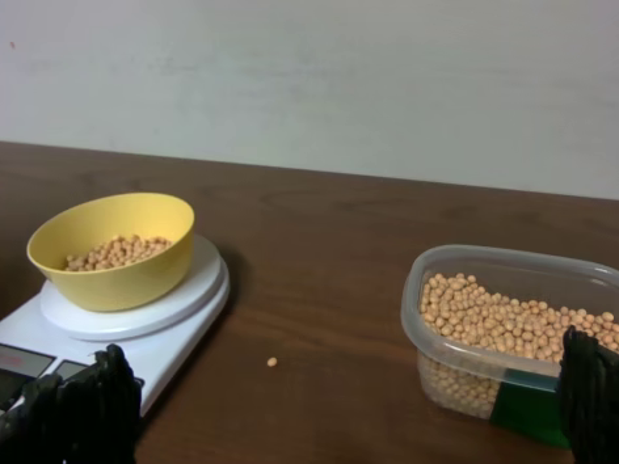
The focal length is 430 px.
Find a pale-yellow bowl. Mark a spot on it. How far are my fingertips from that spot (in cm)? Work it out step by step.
Where the fingertips would meet: pixel (335, 390), depth ≈ 9.5 cm
Pale-yellow bowl: pixel (150, 215), depth ≈ 37.4 cm
Forward = object depth − fingertip depth = 37.4 − 9.5 = 27.9 cm
Right of the fingertips ≈ -16.3 cm
Down from the fingertips ≈ -5.1 cm
Total distance = √(forward² + right² + down²) = √(27.9² + (-16.3)² + (-5.1)²) = 32.7 cm
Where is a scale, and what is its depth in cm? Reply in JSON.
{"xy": [45, 341], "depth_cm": 30.8}
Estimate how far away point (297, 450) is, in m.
0.260
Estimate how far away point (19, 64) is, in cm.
68.2
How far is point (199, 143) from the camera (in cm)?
67.2
